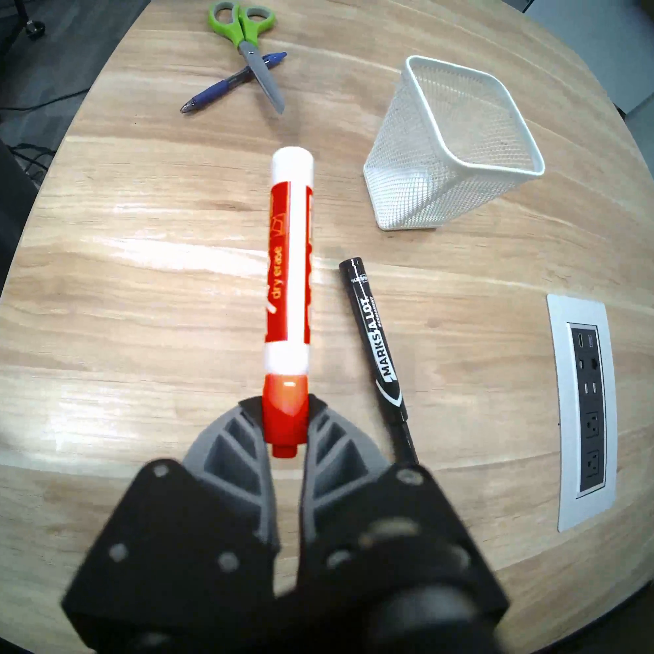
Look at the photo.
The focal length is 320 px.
Of the black marker at (373, 338) and the orange-and-white dry-erase marker at (288, 279), the more distant from the viewpoint is the black marker.
The span of the orange-and-white dry-erase marker at (288, 279) from edge to edge is 15 millimetres.
The object referred to as the orange-and-white dry-erase marker at (288, 279) is roughly 117 millimetres long.
